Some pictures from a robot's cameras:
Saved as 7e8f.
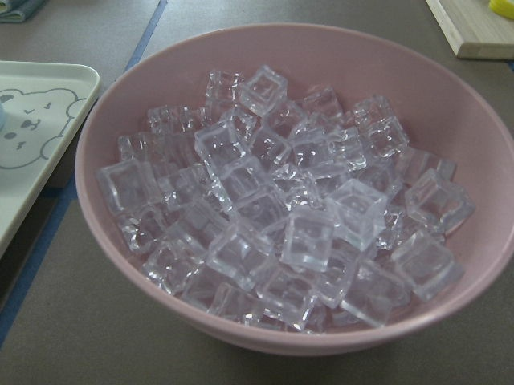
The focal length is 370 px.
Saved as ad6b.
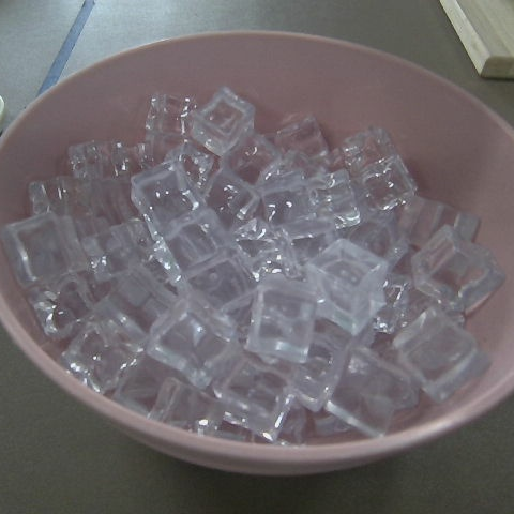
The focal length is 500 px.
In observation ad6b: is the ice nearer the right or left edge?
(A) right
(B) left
A
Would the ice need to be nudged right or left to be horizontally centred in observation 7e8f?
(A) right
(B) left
B
